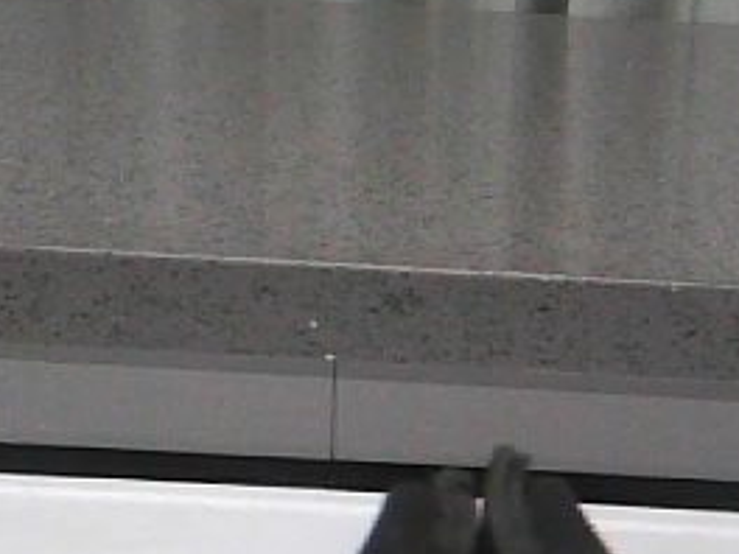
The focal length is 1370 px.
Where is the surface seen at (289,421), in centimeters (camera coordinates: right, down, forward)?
(-3.2, 5.8, 55.4)

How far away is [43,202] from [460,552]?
50.0 centimetres

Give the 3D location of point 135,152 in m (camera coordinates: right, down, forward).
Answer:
(-0.110, -0.059, 0.658)

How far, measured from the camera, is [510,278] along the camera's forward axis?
1.680 feet

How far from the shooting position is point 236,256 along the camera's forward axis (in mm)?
526

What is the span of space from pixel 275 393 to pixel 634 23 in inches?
23.88

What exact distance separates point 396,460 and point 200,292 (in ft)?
0.350

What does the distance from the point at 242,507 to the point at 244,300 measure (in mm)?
82

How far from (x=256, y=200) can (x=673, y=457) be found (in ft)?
0.679

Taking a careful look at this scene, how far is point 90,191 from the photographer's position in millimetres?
598

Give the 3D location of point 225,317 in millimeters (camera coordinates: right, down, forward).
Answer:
(-55, 15, 529)

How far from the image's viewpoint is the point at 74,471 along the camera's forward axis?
0.572 m

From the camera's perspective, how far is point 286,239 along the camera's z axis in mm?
545

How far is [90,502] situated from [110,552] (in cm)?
4.0

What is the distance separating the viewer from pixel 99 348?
541 millimetres

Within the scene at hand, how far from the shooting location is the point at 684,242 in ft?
1.810

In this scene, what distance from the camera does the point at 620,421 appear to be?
541mm

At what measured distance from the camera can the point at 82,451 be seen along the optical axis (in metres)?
0.571
